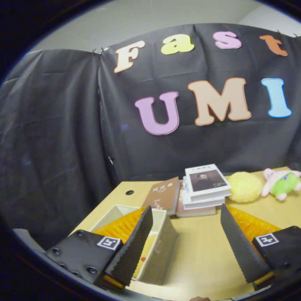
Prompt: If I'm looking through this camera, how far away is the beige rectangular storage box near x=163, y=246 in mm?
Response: Its depth is about 266 mm.

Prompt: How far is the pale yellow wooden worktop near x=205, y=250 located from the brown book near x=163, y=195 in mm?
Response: 336 mm

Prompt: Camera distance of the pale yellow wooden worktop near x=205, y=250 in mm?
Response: Somewhere near 296 mm.

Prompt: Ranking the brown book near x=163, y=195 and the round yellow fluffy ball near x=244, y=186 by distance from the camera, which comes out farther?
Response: Farther: the brown book

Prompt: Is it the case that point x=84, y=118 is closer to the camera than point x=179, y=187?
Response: No.

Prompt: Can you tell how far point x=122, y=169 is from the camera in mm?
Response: About 1116 mm.

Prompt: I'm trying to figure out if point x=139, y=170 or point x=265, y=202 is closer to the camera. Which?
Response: I'd say point x=265, y=202.

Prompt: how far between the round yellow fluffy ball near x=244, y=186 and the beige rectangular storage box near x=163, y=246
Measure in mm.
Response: ~408 mm

